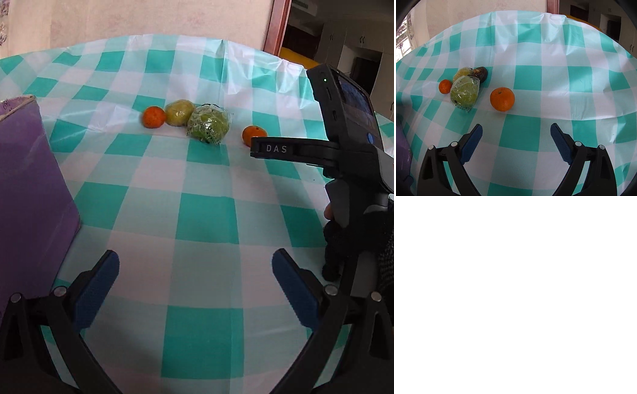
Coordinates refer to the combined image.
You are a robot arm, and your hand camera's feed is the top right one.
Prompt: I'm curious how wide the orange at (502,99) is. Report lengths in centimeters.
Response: 4.1

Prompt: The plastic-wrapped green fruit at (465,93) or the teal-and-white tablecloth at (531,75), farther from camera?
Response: teal-and-white tablecloth

